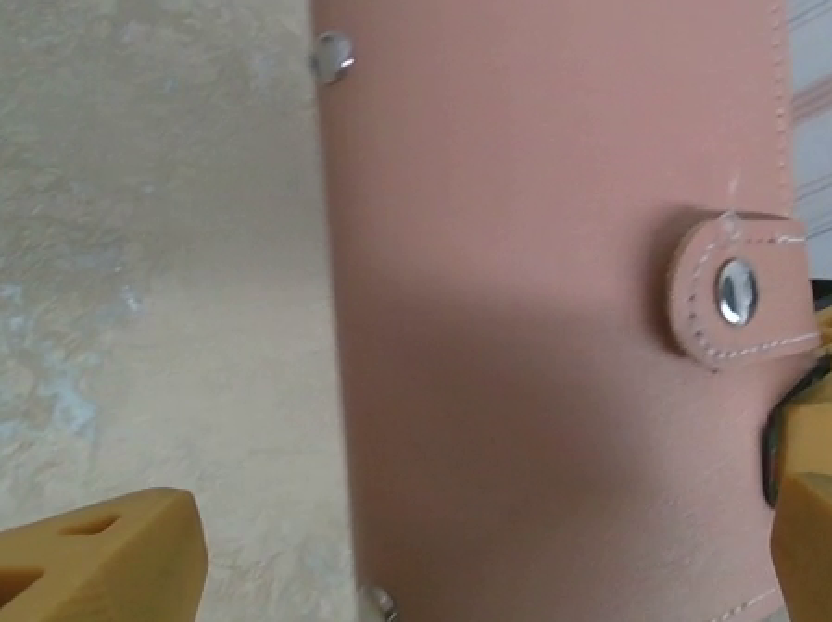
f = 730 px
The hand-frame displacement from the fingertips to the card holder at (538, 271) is 1 cm to the right, 3 cm up and 2 cm forward.
